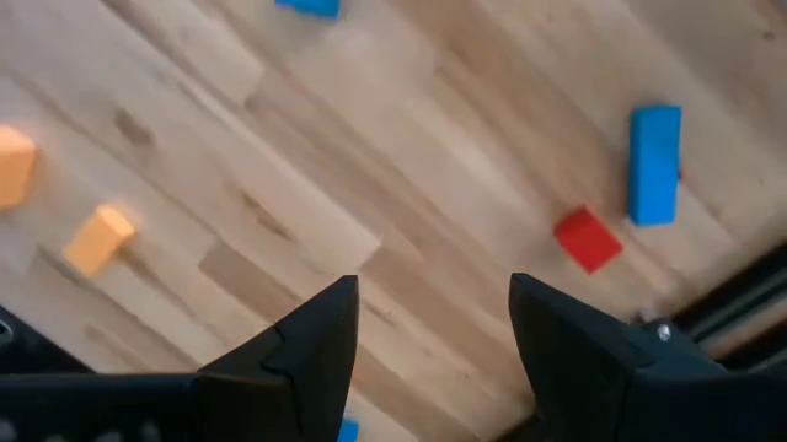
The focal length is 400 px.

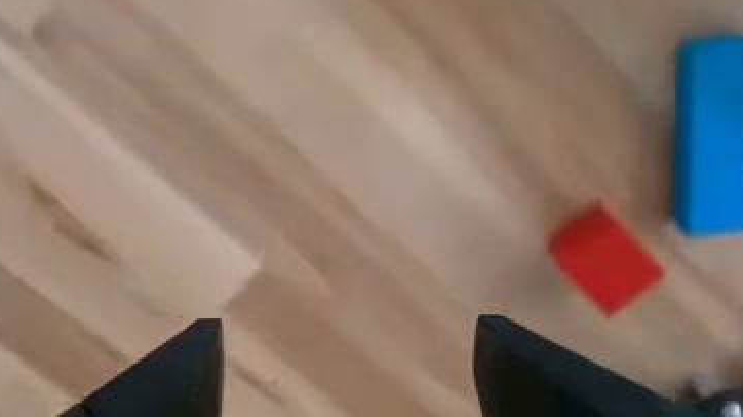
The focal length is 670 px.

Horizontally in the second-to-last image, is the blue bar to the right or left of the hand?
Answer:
right
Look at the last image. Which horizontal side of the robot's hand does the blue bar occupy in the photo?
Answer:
right
